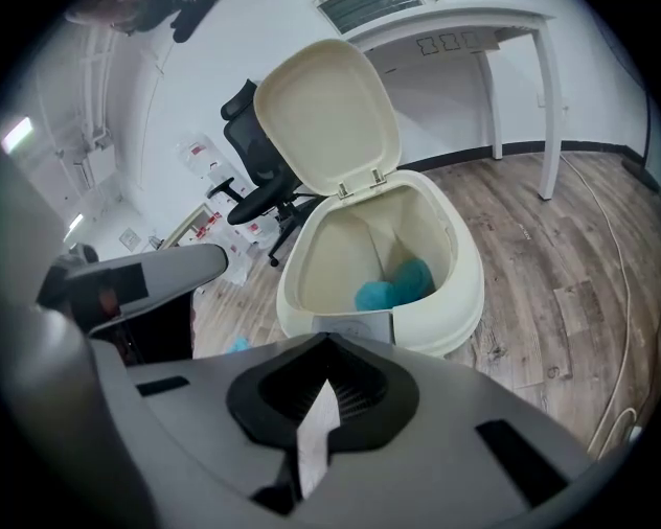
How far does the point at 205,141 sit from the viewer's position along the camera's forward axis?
3.148 feet

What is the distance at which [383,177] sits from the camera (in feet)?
0.793

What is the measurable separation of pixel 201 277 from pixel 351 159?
275 mm

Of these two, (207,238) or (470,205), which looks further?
(207,238)

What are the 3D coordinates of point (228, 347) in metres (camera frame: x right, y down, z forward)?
(-0.621, 0.514, 0.805)

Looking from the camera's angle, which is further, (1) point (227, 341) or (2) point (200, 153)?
(2) point (200, 153)

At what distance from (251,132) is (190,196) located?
162.3 centimetres

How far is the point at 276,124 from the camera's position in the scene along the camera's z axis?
19.2 cm

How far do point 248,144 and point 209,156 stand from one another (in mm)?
576

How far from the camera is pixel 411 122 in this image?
67.2 cm

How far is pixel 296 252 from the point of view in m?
0.245

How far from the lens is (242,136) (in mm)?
822

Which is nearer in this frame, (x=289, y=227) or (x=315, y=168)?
(x=315, y=168)

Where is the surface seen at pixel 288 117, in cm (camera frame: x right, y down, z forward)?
(-6.8, -23.4, 18.8)

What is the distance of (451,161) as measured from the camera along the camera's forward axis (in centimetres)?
76.1

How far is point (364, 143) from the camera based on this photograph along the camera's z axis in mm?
216

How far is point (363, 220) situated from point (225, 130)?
133.2cm

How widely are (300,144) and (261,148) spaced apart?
947mm

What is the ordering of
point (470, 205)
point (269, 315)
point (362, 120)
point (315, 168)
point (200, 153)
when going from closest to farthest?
point (362, 120), point (315, 168), point (470, 205), point (269, 315), point (200, 153)

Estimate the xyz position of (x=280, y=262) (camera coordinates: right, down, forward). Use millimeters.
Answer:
(-342, -10, 1053)

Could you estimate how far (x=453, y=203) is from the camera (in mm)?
609

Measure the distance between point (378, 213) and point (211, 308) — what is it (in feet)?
5.185

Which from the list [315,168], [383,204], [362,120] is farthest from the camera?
[383,204]
